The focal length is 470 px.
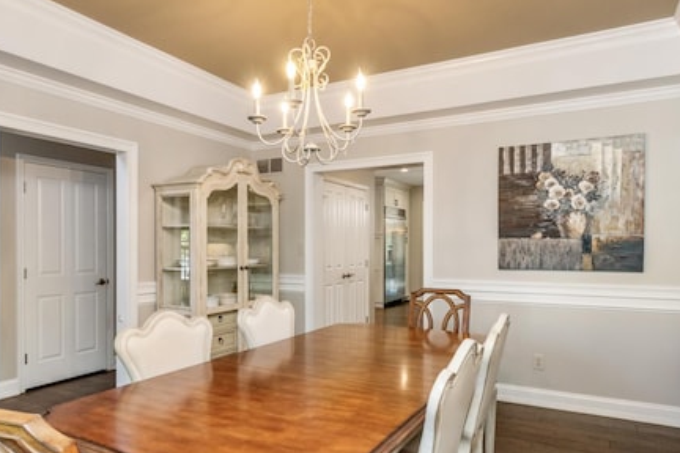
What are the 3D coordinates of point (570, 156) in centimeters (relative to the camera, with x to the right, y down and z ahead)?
(170, -51, 352)

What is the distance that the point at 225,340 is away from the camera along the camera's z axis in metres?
3.86

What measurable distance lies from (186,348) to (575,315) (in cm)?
281

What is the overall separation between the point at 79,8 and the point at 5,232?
6.94 feet

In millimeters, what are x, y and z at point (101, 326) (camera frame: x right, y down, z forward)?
(-2372, 999, 4578)

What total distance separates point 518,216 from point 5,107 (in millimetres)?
3533

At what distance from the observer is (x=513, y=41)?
331 cm

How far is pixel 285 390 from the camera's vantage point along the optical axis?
172 cm

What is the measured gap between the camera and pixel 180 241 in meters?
3.81

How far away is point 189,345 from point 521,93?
2.83 metres

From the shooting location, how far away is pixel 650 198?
330cm

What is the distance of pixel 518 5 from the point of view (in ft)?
9.18

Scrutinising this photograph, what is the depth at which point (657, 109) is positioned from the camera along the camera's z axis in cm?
332

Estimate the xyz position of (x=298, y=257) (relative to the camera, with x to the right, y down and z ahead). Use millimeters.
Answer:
(-417, 312, 4644)

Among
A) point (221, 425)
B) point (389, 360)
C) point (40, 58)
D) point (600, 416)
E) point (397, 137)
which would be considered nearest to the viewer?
point (221, 425)

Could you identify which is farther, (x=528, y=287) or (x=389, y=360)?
(x=528, y=287)

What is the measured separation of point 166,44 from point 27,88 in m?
0.92

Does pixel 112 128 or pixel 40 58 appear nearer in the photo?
pixel 40 58

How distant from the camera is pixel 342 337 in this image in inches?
106

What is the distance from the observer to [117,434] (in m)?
1.31

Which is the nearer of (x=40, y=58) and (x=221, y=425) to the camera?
(x=221, y=425)

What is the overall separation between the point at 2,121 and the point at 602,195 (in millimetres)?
3945

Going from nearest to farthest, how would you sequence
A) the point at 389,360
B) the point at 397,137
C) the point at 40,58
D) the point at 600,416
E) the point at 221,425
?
the point at 221,425 < the point at 389,360 < the point at 40,58 < the point at 600,416 < the point at 397,137
